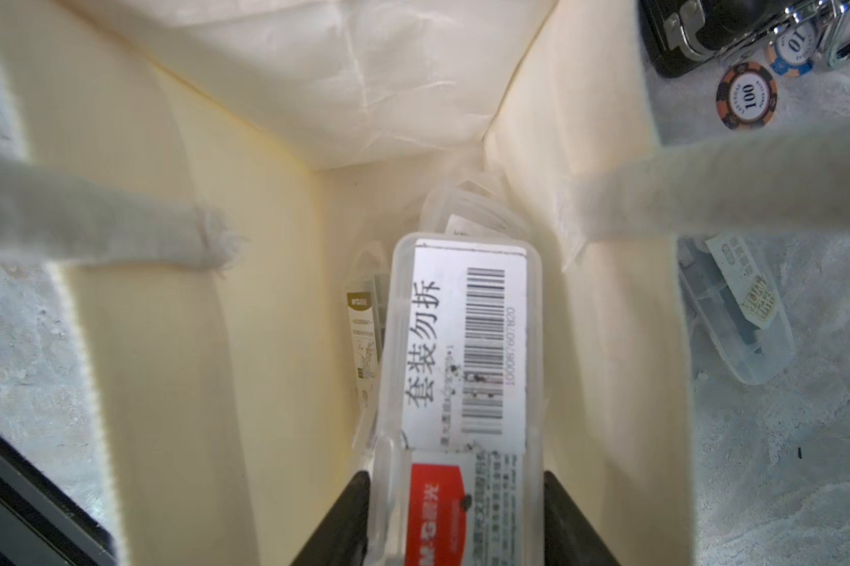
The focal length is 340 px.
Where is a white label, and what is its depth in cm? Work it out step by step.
Location: (463, 384)
Edges: (407, 344), (526, 347)
Apparent span = √((526 − 407)² + (347 − 344)²) = 119 px
Real span ≈ 2.7 cm
Depth = focal length × real span ÷ apparent span = 340 × 2.7 ÷ 119 = 7.7 cm
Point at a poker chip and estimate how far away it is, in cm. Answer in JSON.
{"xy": [748, 86], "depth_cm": 22.1}
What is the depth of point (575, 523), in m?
0.076
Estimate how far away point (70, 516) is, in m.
0.197
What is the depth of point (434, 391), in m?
0.075
